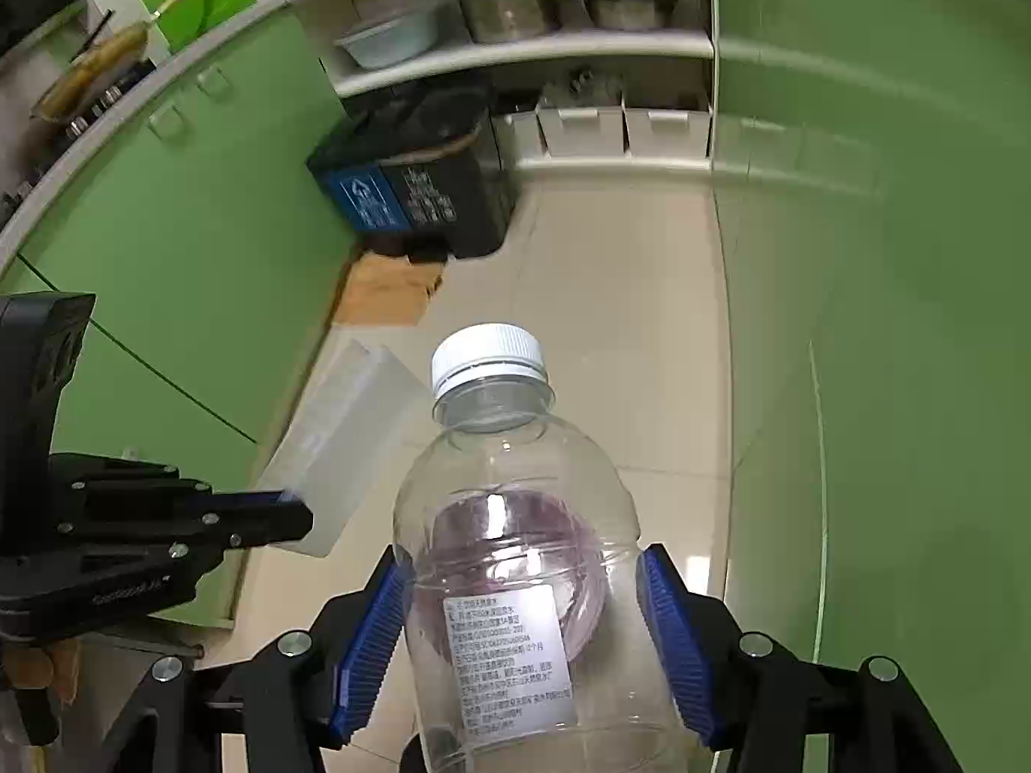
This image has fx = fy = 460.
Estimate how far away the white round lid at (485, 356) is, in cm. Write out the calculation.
True span ~ 3.1 cm
Edge pixels: (431, 365), (541, 348)
Span in pixels = sqrt((541 - 431)**2 + (365 - 348)**2) = 111 px
Depth = focal length * true span / span in pixels = 460 * 3.1 / 111 = 12.8 cm
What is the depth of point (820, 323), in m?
0.320
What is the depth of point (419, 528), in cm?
9.5
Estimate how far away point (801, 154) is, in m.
0.317
